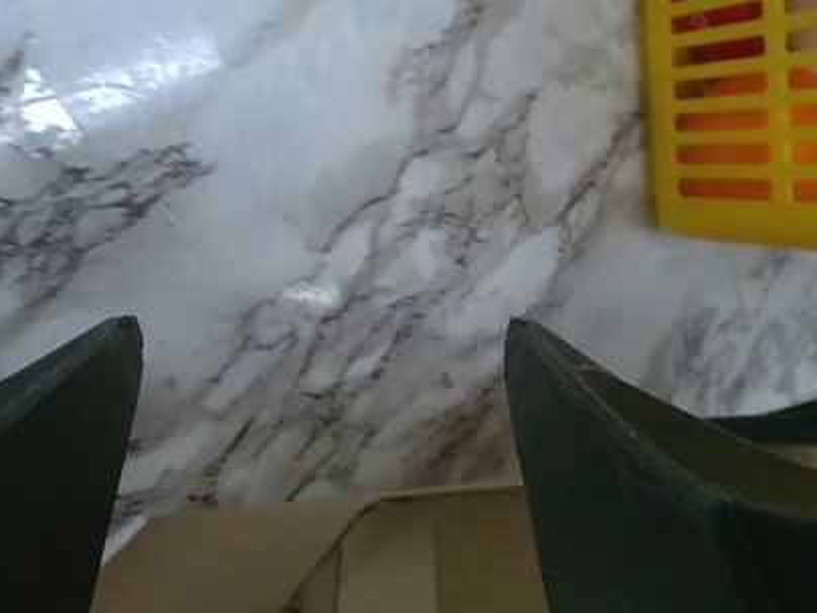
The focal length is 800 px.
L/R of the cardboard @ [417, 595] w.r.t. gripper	Right
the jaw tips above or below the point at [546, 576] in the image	Above
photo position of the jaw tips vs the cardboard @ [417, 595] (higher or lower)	Higher
